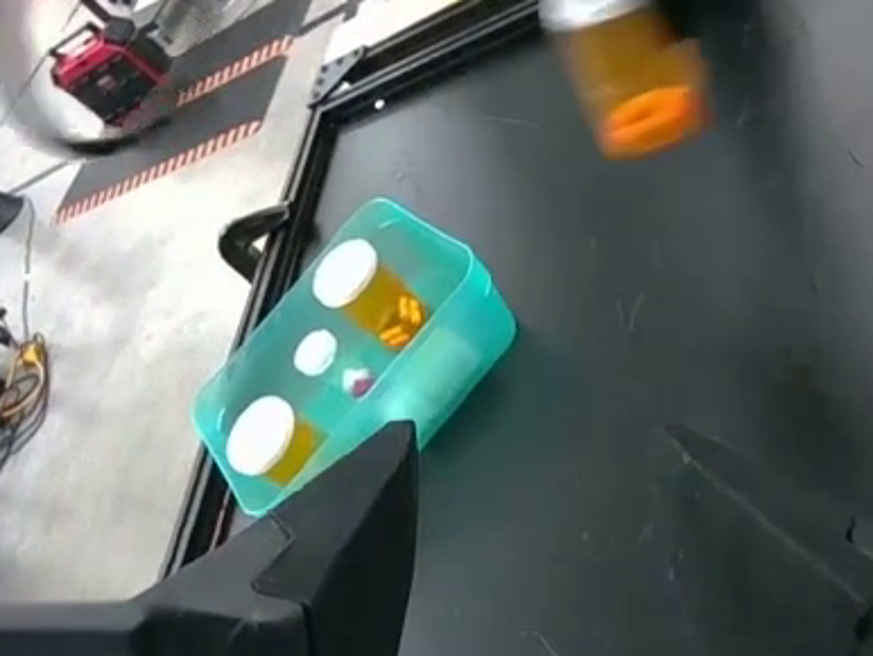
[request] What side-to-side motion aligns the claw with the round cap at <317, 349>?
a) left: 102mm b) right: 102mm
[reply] a)
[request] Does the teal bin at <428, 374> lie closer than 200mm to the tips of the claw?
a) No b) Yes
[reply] a)
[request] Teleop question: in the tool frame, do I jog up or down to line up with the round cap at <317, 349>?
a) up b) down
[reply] b)
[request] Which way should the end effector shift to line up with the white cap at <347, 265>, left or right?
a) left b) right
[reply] a)
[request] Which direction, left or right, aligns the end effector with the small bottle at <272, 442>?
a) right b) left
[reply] b)
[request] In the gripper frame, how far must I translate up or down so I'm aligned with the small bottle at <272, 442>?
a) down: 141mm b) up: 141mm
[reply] a)
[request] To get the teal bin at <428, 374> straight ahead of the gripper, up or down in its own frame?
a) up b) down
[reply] b)
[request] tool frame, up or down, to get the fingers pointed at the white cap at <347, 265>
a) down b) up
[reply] a)
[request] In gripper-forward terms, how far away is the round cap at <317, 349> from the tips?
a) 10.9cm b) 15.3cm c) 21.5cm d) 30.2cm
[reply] d)
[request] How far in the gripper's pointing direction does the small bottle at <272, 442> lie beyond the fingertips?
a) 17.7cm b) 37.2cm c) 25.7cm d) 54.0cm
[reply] c)
